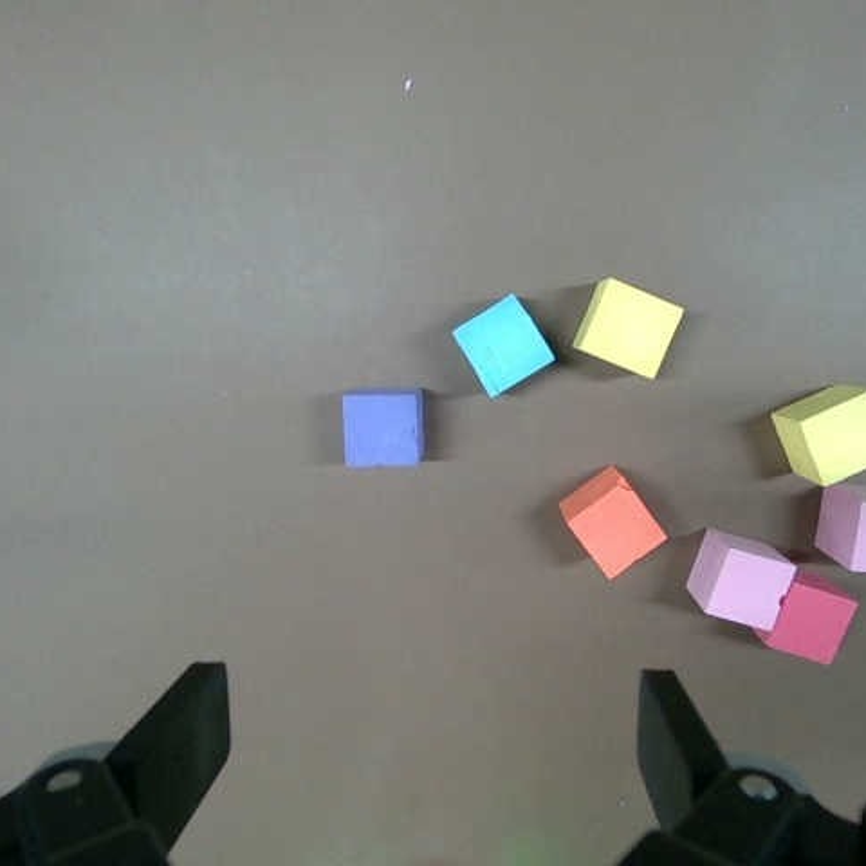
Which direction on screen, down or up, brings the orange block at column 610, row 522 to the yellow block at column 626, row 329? Up
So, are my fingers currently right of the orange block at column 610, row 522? No
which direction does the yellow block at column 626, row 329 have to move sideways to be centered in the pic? Left
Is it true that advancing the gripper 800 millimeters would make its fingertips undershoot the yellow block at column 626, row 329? No
